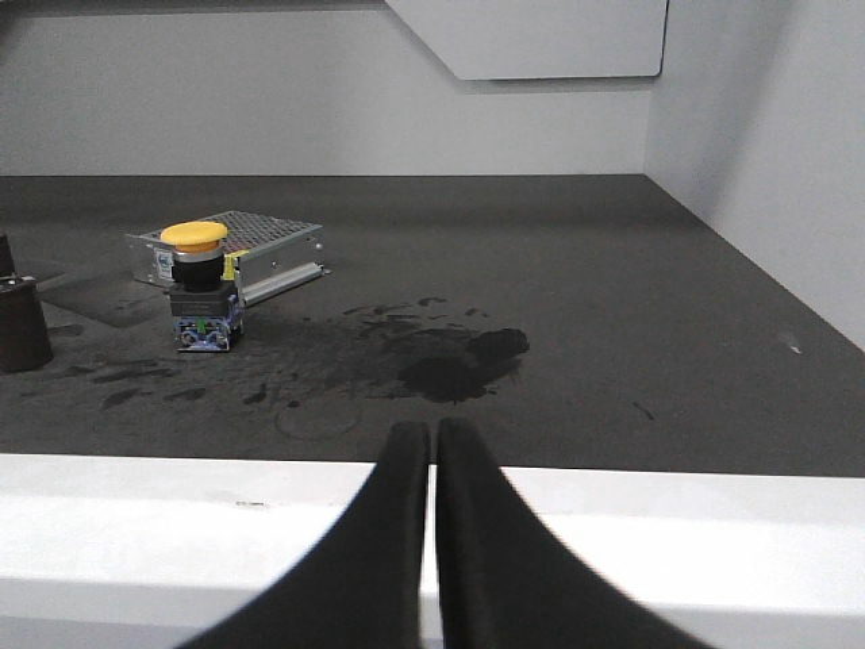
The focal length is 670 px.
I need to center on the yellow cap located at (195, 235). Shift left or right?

left

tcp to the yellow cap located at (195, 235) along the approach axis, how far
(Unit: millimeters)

~284 mm

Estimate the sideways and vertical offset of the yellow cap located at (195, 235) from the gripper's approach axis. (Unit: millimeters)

left: 136 mm and down: 35 mm

